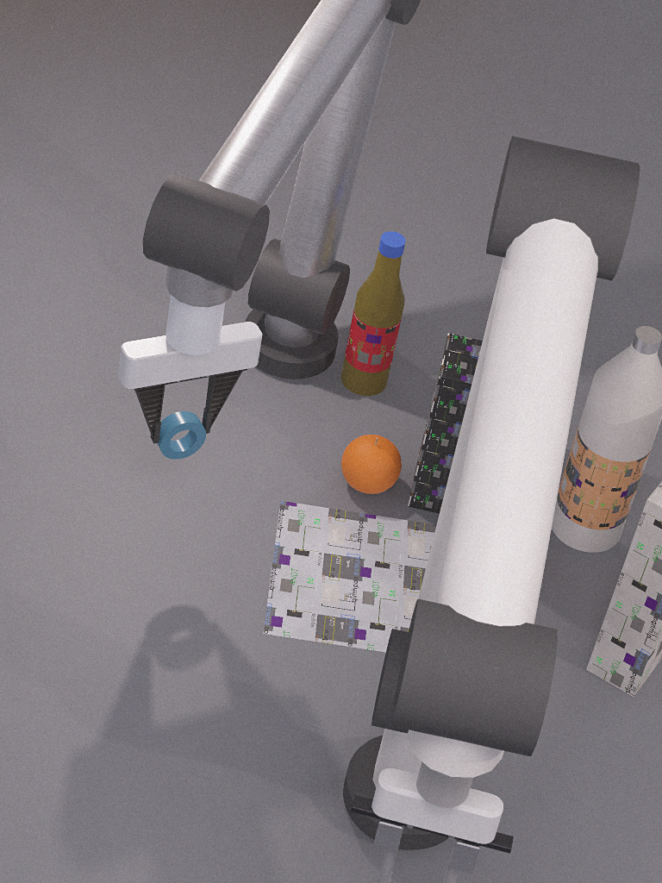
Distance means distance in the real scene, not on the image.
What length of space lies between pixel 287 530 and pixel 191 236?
1.631 ft

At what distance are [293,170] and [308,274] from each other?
432mm

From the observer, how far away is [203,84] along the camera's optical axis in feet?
10.106

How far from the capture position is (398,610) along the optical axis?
2.397 meters

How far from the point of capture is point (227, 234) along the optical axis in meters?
2.075

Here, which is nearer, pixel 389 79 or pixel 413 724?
pixel 413 724

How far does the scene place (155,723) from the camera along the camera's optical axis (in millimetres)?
2234

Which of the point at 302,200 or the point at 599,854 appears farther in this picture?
the point at 302,200

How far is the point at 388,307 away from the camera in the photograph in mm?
2550

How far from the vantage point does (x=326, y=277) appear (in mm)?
2571

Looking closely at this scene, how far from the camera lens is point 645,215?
9.859 feet

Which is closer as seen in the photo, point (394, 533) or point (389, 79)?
point (394, 533)

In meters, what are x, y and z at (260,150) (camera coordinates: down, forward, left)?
(-0.300, 2.160, 0.073)

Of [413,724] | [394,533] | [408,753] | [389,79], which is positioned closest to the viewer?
[413,724]

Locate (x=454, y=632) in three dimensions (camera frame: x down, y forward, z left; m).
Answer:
(0.141, 1.550, -0.092)

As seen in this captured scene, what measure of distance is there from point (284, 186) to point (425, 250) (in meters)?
0.224

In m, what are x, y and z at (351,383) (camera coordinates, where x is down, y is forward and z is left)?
(-0.073, 2.641, -0.026)

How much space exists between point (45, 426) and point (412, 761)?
0.692 meters

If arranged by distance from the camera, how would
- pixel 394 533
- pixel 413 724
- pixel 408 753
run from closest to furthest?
pixel 413 724 < pixel 408 753 < pixel 394 533

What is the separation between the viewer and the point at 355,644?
235.1 centimetres

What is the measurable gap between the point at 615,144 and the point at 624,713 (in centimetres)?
108.7

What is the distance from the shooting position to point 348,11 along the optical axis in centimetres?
230.9

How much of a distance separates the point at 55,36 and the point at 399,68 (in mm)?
520
